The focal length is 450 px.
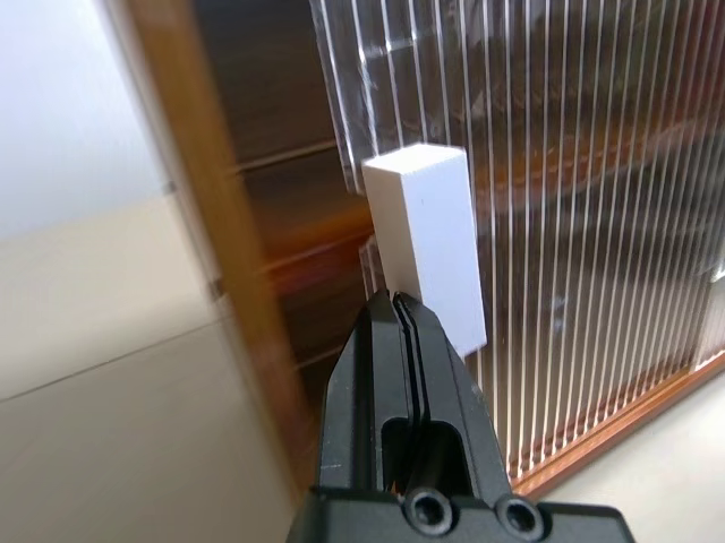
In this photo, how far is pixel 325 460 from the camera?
0.062m

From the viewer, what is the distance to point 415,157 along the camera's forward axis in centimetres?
9.3

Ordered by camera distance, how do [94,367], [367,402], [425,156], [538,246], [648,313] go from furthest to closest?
[94,367], [648,313], [538,246], [425,156], [367,402]

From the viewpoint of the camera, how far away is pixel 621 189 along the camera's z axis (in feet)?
0.513

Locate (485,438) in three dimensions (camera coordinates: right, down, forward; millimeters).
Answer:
(19, 26, 68)

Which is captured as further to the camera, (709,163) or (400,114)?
(709,163)

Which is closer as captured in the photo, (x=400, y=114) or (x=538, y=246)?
(x=400, y=114)

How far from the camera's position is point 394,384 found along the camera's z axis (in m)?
0.072

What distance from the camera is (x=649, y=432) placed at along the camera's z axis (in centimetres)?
19.7

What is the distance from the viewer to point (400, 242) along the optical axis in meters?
0.096

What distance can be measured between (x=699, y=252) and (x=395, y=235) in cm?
16.4

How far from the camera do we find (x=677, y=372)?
21.1cm

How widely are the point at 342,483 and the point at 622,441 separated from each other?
0.605 feet

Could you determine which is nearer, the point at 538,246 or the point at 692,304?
the point at 538,246

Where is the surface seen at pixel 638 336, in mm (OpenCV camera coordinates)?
(119, 28, 190)

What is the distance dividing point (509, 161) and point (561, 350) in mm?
83

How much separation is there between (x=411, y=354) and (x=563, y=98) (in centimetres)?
9.7

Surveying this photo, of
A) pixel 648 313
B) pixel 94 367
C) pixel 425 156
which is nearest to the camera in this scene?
pixel 425 156

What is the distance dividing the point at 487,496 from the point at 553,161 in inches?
4.17

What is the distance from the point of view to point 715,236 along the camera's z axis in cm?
18.7

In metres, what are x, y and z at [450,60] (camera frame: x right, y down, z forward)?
(0.022, -0.052, 0.109)

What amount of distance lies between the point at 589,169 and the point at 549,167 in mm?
18

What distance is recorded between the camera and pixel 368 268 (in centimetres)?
11.9
